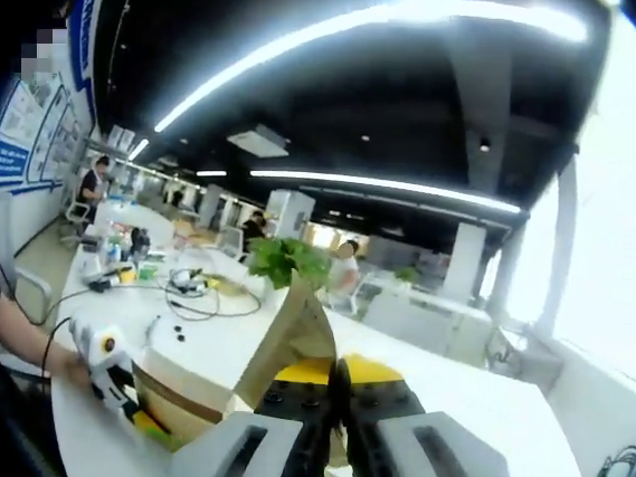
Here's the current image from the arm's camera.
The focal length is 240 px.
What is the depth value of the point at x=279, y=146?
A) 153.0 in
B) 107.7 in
A) 153.0 in
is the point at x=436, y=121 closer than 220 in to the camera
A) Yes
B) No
A) Yes
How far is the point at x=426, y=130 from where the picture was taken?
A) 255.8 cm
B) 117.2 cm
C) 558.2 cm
A) 255.8 cm
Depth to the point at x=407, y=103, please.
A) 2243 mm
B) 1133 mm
A) 2243 mm
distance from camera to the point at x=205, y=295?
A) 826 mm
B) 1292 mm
A) 826 mm
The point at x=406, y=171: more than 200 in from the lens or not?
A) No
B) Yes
A) No
